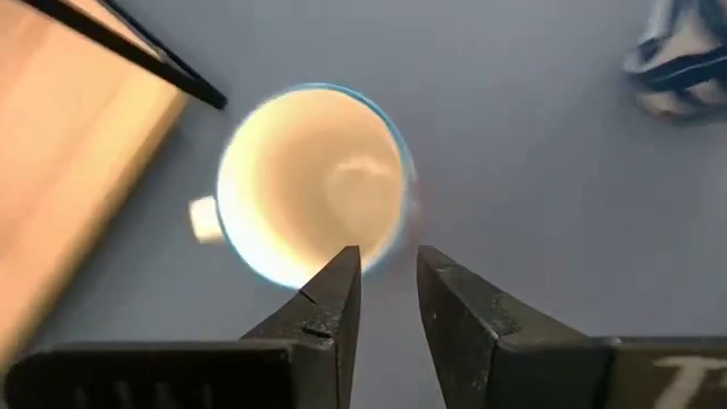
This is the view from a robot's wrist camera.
estimated depth of the point at (521, 48): 0.225 metres
estimated depth of the point at (584, 167): 0.215 metres
estimated depth of the point at (164, 98): 0.228 metres
estimated depth of the point at (453, 102): 0.231 metres
estimated depth of the point at (116, 151): 0.228 metres
estimated depth of the point at (207, 80): 0.264 metres
